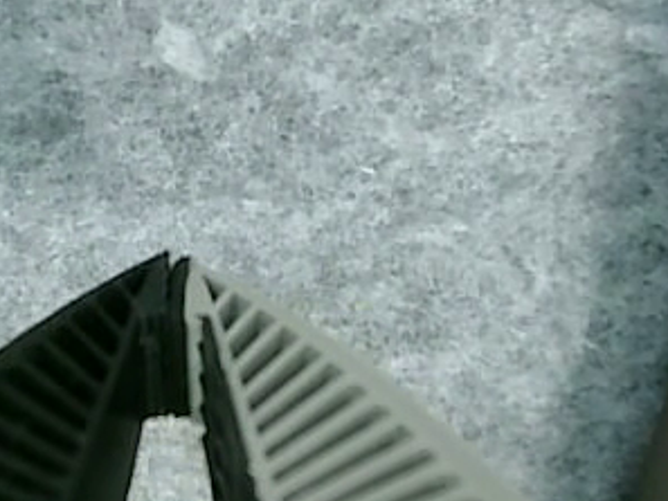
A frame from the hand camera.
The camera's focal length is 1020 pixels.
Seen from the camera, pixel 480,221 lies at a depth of 5 in.
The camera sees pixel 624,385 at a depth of 6 in.
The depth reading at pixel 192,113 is 5 in.
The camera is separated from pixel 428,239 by 5 in.
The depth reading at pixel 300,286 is 5 in.
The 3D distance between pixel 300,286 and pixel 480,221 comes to 1 in.
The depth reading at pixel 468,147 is 5 in.
